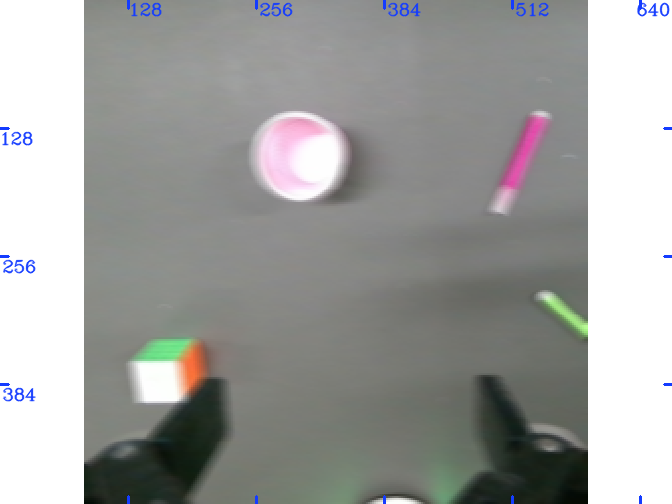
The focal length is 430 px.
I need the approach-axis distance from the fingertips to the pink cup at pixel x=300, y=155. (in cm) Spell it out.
Thirty-eight centimetres
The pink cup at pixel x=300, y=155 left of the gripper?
Yes
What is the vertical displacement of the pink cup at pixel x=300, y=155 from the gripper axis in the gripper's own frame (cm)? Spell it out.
Fourteen centimetres up
